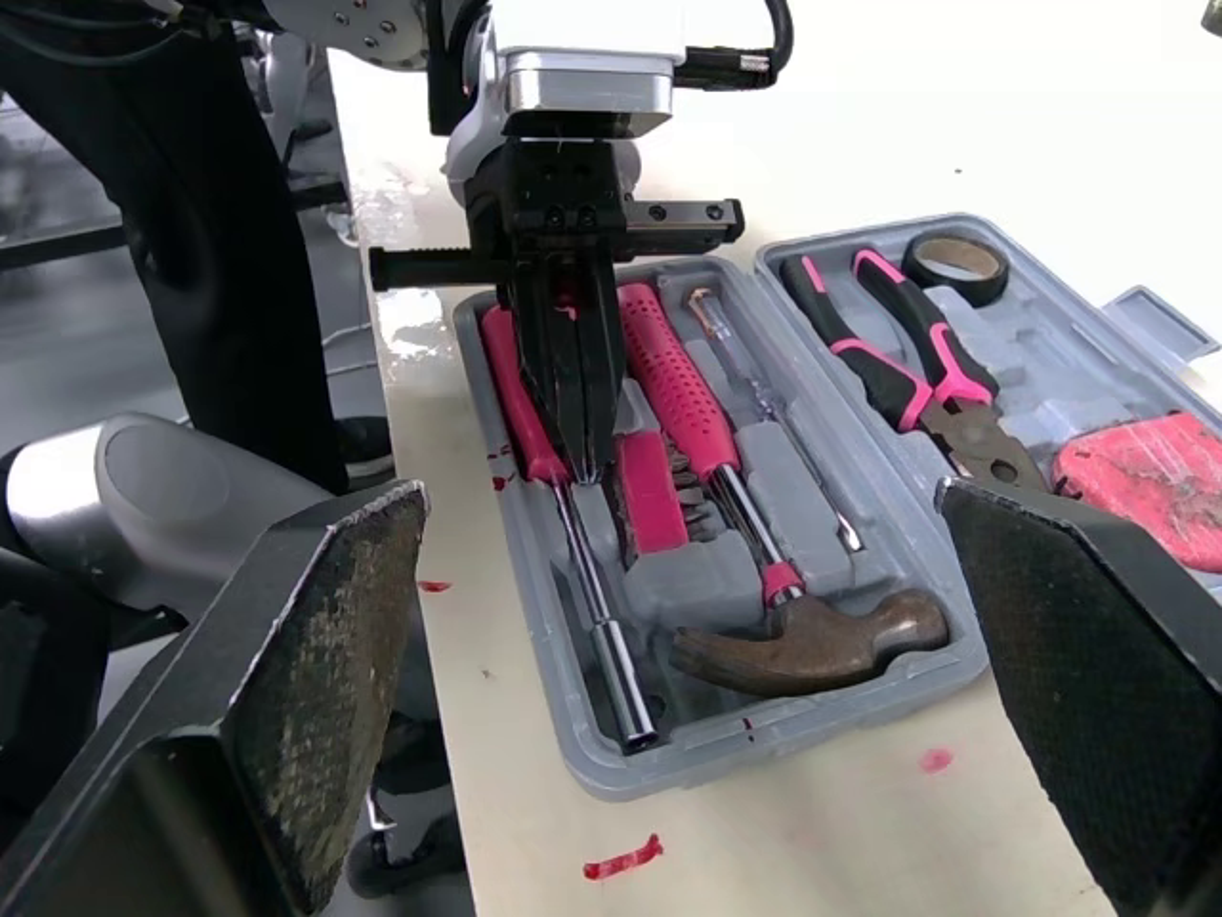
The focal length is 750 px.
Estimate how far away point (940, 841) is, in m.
0.179
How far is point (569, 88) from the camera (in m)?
0.172
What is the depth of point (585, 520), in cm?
22.7
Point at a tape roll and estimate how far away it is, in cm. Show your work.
Pixel: (940, 258)
Endpoints: (908, 248), (1007, 284)
Apparent span = √((1007 − 908)² + (284 − 248)²) = 105 px
True span ≈ 4.2 cm
Distance from the camera = focal length × true span ÷ apparent span = 750 × 4.2 ÷ 105 = 30.0 cm
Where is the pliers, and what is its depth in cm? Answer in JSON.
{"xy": [948, 402], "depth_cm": 26.0}
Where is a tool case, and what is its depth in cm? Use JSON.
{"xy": [1079, 367], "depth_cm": 27.2}
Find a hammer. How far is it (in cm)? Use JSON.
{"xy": [821, 648], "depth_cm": 19.6}
